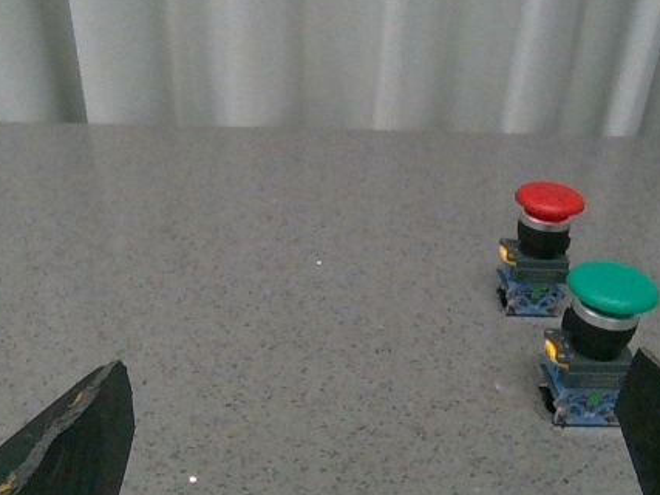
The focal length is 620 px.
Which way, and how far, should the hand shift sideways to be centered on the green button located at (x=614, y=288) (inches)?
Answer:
Best guess: 4.8 in to the right.
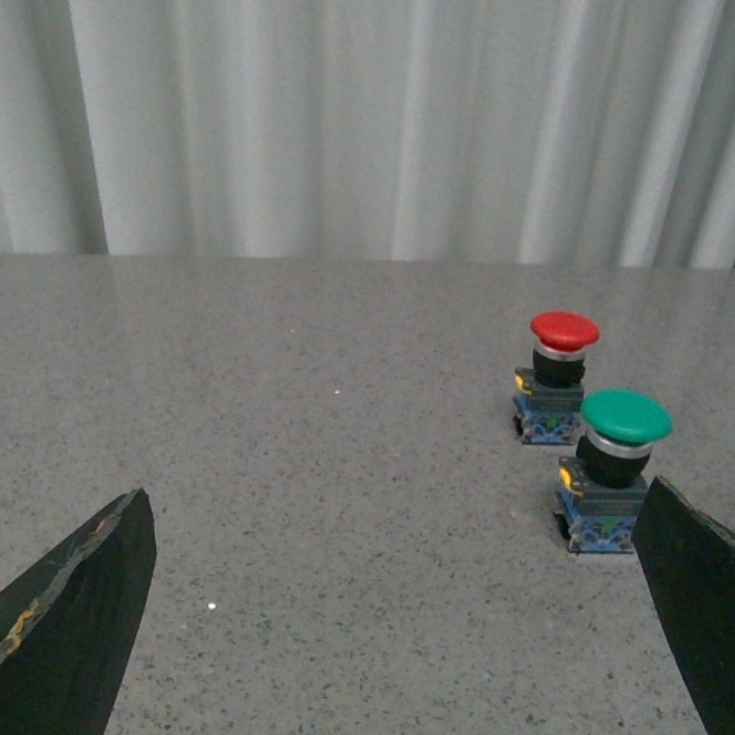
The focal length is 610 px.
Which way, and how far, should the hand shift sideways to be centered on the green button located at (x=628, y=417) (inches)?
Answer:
Best guess: 4.7 in to the right.
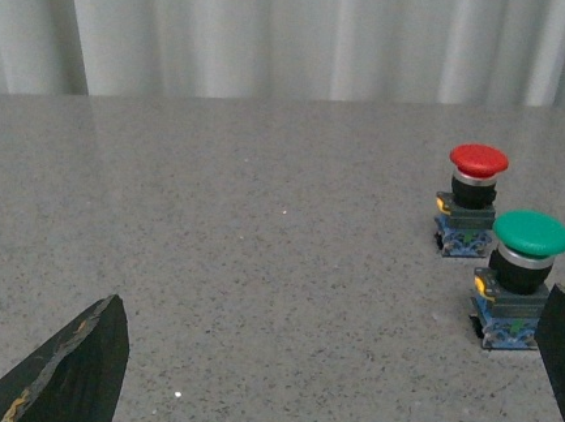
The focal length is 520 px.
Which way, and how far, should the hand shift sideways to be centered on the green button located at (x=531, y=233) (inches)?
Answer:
Best guess: 4.7 in to the right.
